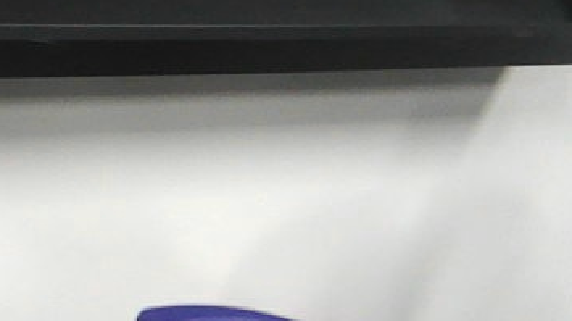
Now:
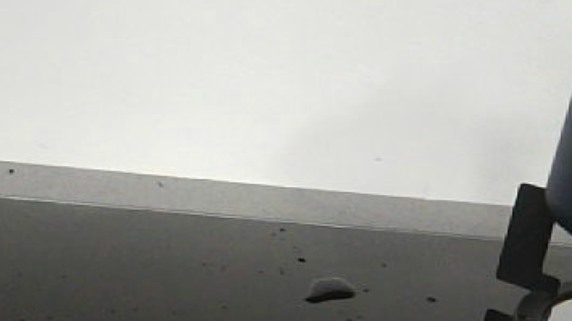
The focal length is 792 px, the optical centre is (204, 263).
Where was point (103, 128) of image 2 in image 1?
out of view
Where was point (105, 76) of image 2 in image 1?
out of view
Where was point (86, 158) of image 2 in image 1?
out of view
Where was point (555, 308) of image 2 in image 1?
out of view
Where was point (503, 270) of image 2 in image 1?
out of view
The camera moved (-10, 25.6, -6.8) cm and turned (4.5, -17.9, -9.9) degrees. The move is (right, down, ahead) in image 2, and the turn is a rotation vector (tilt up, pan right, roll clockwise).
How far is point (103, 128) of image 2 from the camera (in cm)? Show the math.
Same point in image 1: out of view, so can't triangulate
Depth ≈ 56.2 cm
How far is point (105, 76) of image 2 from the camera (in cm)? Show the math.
Same point in image 1: out of view, so can't triangulate
Depth ≈ 54.7 cm
